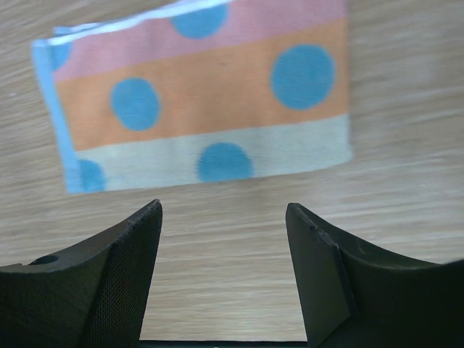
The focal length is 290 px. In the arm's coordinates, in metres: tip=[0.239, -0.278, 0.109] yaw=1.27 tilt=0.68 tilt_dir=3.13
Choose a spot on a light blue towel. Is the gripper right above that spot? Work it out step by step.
Light blue towel: at (204, 95)
Going straight down, the gripper lands at: (253, 171)
Gap right in the picture: about -0.043 m
Gap up in the picture: about 0.063 m
Picture right, in the arm's axes = (cos(yaw), sin(yaw)) = (cos(1.27), sin(1.27)) = (0.296, 0.955)
Picture up, in the arm's axes = (-sin(yaw), cos(yaw)) = (-0.955, 0.296)
Move = gap right * picture right + gap up * picture up = -0.043 * (0.296, 0.955) + 0.063 * (-0.955, 0.296) = (-0.073, -0.022) m
New position = tip + move = (0.239, -0.278) + (-0.073, -0.022) = (0.166, -0.300) m
Length of the move = sqrt((-0.073)^2 + (-0.022)^2) = 0.076 m
Lined up (within 0.02 m)? 0.076 >= 0.02, so no
